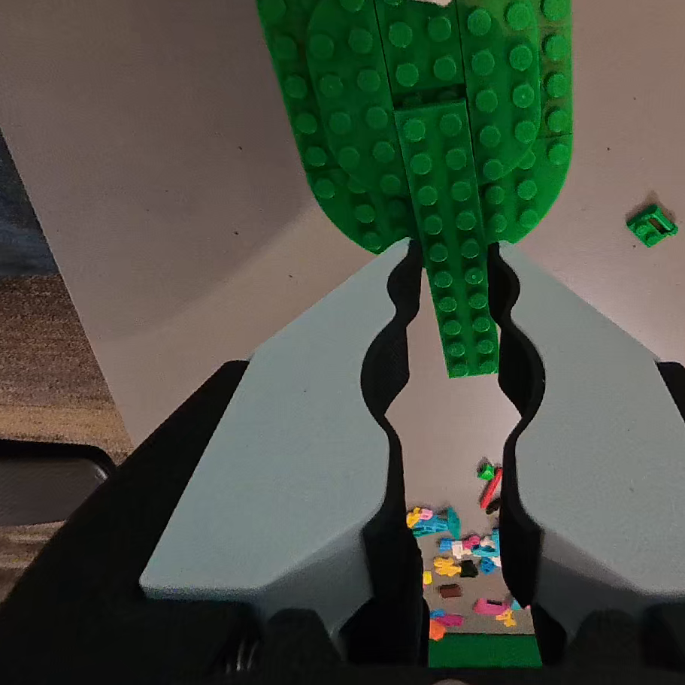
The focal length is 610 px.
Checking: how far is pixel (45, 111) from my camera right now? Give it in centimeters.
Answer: The camera is 22.6 centimeters from pixel (45, 111).
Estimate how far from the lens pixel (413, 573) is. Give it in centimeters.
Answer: Around 33.2 centimeters.
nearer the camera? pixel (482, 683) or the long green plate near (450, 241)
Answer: The nearer one is pixel (482, 683).
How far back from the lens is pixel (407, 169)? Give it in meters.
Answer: That's 0.134 meters.
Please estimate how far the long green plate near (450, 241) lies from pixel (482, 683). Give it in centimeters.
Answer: My estimate is 10.9 centimeters.
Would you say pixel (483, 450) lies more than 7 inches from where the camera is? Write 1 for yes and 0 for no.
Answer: 1
